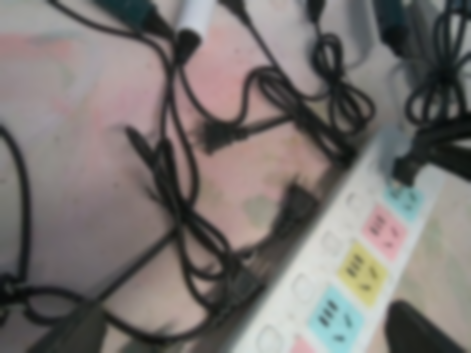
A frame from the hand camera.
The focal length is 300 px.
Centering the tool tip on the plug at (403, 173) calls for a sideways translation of 13 cm right.
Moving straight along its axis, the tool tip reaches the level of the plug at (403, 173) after 15 cm.
